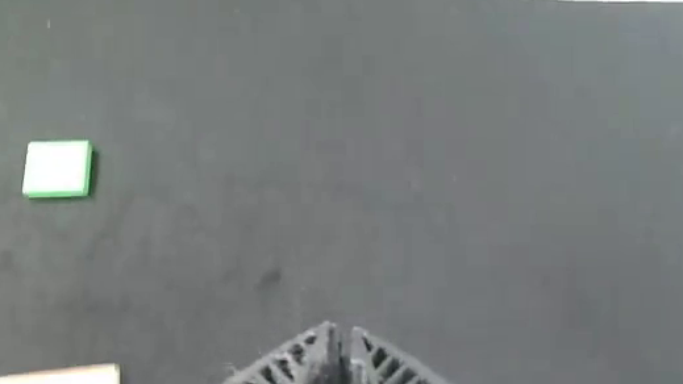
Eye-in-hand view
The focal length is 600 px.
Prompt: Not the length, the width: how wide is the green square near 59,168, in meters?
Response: 0.040 meters

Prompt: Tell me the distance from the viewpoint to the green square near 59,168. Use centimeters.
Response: 36.5 centimeters

